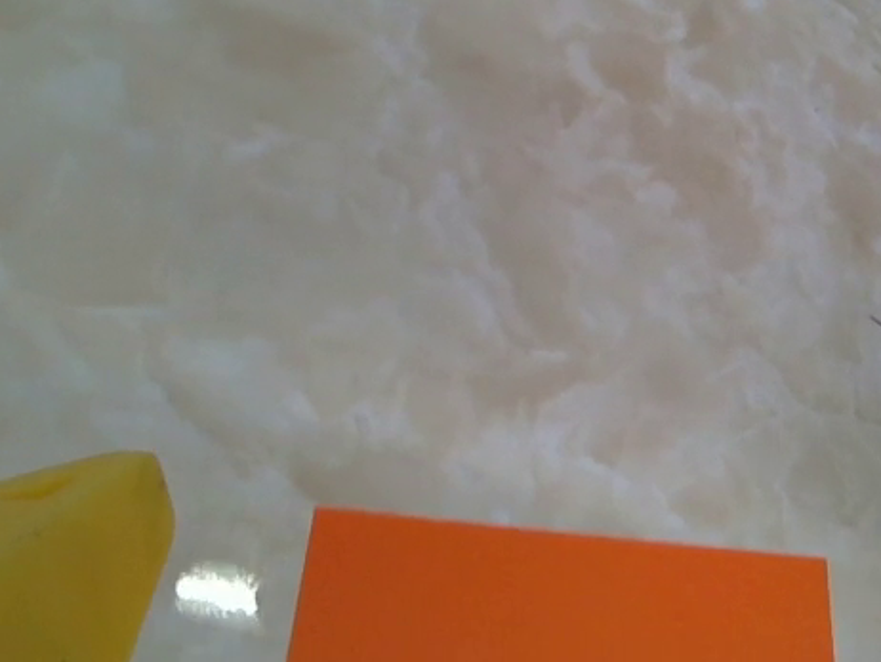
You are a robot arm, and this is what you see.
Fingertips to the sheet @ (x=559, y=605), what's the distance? approximately 15.6 cm
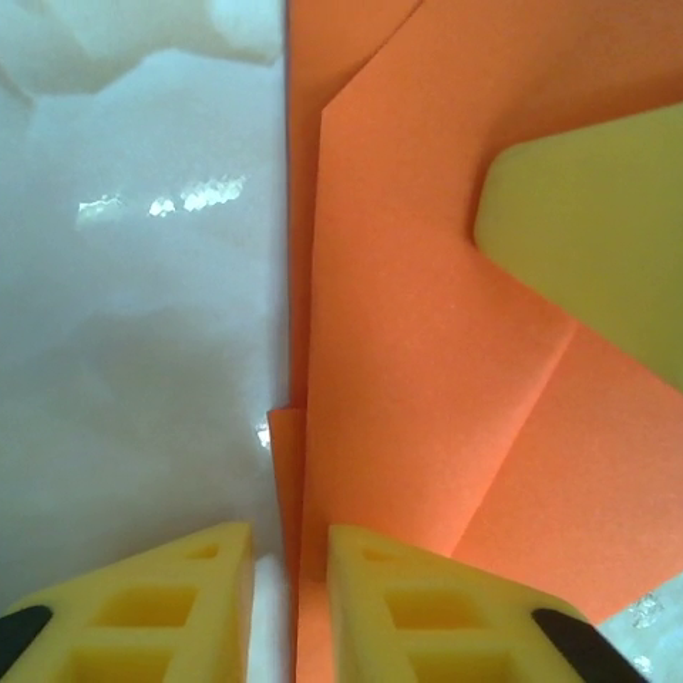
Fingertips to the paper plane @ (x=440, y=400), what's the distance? approximately 3.6 cm
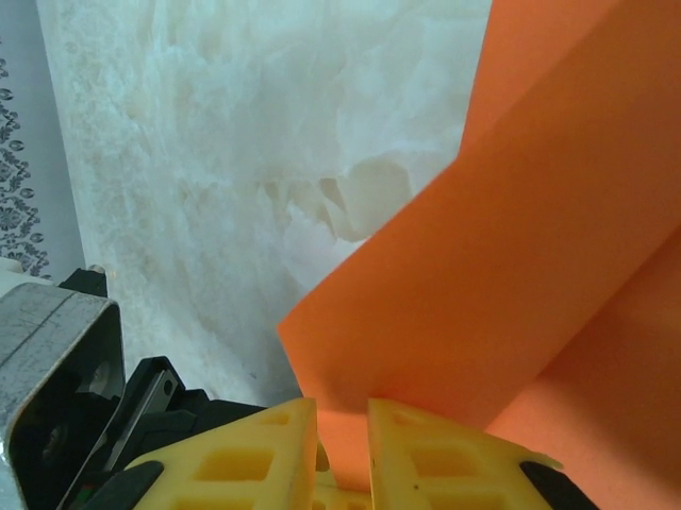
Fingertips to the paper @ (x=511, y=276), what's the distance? approximately 4.7 cm
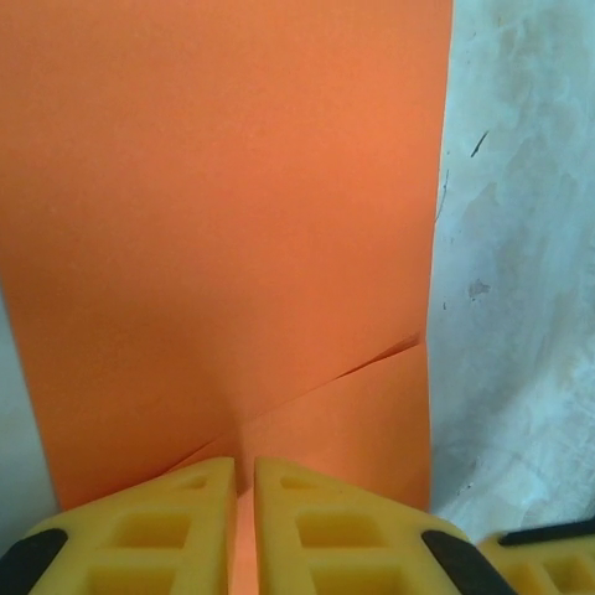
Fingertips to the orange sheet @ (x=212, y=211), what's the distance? approximately 5.1 cm
